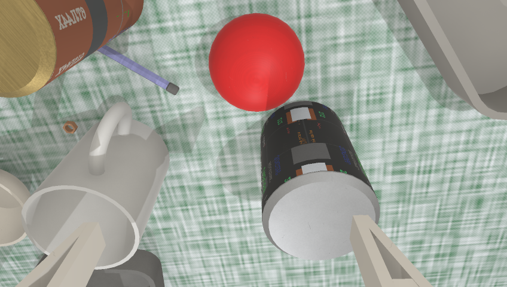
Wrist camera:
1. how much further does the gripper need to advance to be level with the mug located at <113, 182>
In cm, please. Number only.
11.4
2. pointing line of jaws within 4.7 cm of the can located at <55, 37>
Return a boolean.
false
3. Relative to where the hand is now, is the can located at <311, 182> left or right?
right
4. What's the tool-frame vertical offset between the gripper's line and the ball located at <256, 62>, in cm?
1.5 up
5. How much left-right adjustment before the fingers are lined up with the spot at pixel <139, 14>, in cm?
7.3 to the left
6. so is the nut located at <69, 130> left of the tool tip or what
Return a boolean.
true
